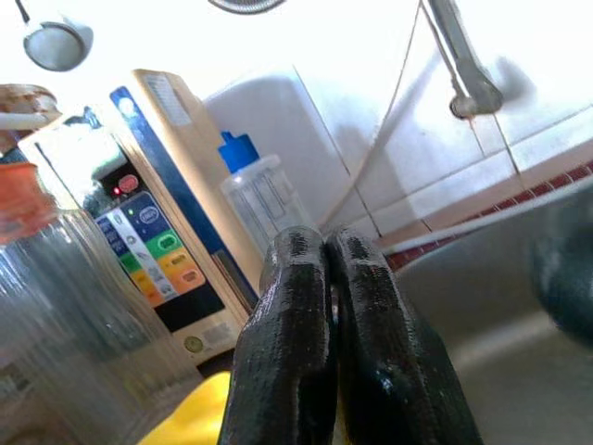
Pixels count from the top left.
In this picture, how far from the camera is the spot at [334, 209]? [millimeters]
504mm

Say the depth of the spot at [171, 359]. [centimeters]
30cm

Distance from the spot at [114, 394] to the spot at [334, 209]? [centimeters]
33cm

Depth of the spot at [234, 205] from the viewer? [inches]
13in

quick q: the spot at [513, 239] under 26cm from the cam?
no

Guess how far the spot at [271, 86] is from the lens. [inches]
19in

